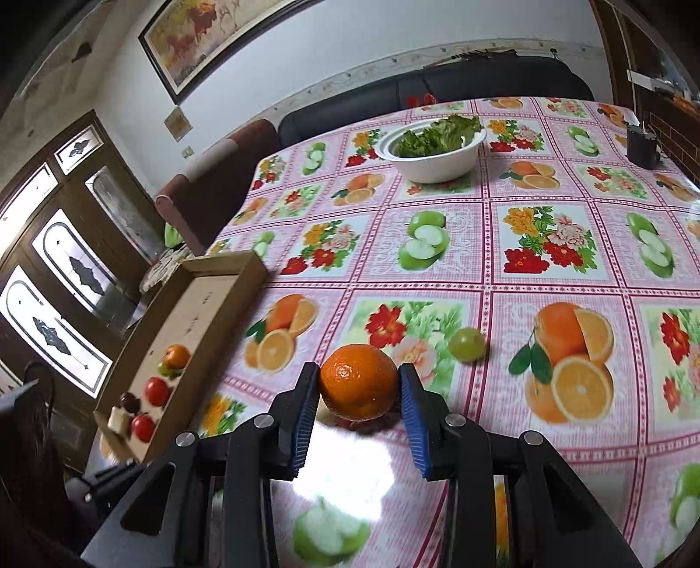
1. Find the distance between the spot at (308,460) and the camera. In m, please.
0.16 metres
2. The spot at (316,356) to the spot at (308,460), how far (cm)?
9 centimetres
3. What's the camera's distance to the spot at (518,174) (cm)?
27 centimetres
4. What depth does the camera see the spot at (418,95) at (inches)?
40 inches
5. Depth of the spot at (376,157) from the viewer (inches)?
16 inches
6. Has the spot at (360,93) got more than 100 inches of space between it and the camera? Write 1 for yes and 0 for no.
0
